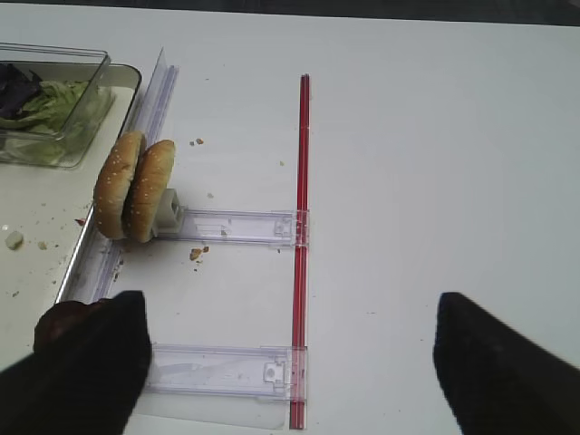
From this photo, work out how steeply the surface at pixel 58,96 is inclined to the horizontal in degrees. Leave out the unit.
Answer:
7
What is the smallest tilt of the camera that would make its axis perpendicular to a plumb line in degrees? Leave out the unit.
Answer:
54
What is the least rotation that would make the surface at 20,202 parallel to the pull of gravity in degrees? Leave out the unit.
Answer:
89
